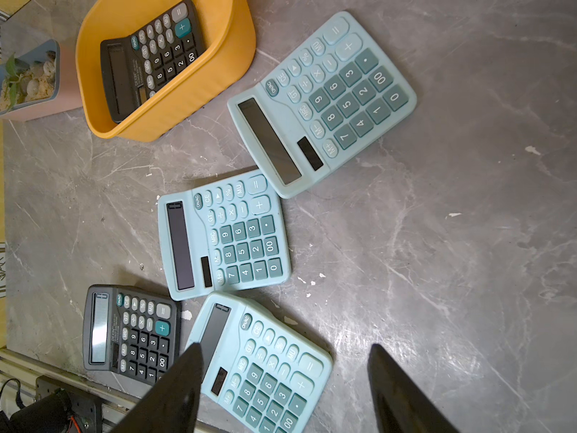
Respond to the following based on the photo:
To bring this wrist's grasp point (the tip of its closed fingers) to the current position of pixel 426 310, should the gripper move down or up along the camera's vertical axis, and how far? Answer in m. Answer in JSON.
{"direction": "down", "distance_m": 0.028}

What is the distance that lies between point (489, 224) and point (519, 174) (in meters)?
0.042

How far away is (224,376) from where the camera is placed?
27.5cm

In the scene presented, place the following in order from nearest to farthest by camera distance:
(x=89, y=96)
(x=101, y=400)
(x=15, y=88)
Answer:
(x=89, y=96), (x=101, y=400), (x=15, y=88)

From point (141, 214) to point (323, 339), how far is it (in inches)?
12.27

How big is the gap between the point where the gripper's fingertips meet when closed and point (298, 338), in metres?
0.171

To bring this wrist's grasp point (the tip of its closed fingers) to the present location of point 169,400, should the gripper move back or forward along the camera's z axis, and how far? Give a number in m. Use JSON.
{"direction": "back", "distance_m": 0.027}

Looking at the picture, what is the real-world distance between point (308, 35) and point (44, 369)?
2.356 ft

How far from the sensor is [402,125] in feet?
0.774

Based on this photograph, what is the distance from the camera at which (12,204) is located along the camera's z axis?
526 mm

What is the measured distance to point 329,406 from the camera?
0.257 meters

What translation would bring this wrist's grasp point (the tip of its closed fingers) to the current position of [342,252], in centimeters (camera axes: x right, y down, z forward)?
(5.9, -1.7, 15.9)

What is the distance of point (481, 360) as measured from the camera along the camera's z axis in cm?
21.1

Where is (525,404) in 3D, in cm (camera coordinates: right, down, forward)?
(18.6, 13.9, 20.0)

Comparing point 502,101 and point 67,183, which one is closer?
point 502,101

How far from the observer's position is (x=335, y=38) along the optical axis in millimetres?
245

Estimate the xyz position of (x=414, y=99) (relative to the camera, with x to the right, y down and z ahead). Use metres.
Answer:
(0.112, -0.097, 0.223)

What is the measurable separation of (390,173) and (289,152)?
0.324ft

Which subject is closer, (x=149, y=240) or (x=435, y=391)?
(x=435, y=391)

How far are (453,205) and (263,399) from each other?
26.2 cm

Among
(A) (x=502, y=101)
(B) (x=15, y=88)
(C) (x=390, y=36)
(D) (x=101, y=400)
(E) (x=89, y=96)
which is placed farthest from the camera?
(B) (x=15, y=88)

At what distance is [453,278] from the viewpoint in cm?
21.8

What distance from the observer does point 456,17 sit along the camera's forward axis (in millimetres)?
221

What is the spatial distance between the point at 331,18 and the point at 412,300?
270 mm

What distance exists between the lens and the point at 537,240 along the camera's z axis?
0.653ft

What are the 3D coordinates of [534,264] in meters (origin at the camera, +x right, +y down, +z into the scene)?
(0.192, 0.035, 0.199)
